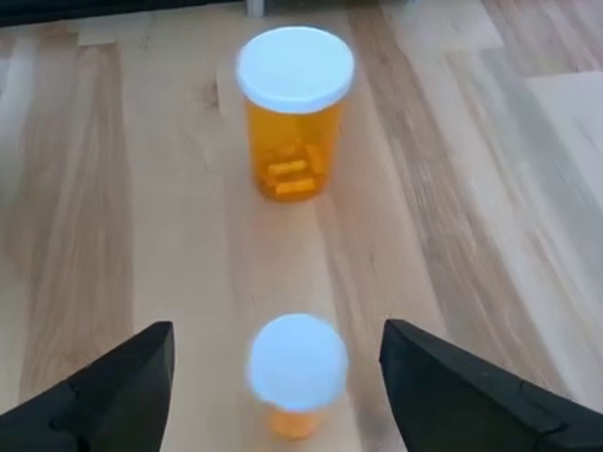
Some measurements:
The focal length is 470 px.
How far sideways must you move the gripper to be aligned with the small orange bottle at column 295, row 376 in mm? -> right: 5
I want to point straight at the small orange bottle at column 295, row 376. In my camera view, up or down? -> down
After going 26 millimetres forward, am I still short of the small orange bottle at column 295, row 376? -> Nope
